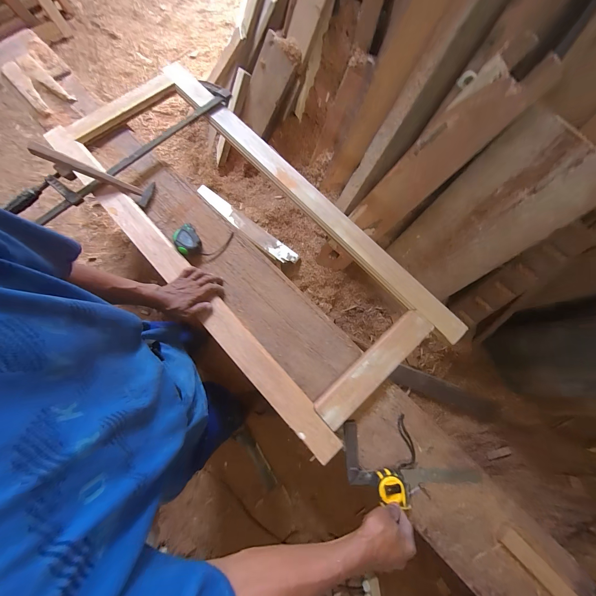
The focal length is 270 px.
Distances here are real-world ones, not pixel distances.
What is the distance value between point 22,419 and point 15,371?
0.04 m

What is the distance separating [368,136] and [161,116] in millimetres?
1258

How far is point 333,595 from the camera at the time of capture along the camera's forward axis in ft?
3.72

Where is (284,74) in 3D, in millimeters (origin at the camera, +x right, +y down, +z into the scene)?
(-54, -882, 1061)

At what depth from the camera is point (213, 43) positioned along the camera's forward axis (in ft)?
5.04

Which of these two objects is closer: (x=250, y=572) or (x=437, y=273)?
(x=250, y=572)

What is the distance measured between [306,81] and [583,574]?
65.06 inches

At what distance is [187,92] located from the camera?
0.80 meters

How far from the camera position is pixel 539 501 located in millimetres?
1063

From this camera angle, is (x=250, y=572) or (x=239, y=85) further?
(x=239, y=85)

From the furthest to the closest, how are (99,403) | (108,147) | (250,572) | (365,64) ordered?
(365,64)
(108,147)
(250,572)
(99,403)

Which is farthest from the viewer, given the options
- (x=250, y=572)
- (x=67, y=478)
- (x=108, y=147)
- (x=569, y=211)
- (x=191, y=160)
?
(x=191, y=160)

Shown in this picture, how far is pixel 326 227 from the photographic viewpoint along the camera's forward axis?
0.72 metres

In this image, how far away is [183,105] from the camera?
1499mm

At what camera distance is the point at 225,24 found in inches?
61.66

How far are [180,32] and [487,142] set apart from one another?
186.2 cm

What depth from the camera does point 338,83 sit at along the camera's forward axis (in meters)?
0.99

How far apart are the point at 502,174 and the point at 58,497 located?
3.266ft

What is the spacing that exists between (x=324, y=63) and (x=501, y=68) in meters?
0.67

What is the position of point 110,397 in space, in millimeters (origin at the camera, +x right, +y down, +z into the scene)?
(-216, 114, 308)

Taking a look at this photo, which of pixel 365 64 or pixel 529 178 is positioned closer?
pixel 529 178

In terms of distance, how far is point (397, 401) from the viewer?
0.65 meters

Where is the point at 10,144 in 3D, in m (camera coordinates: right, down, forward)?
(-1.582, -0.846, 1.476)
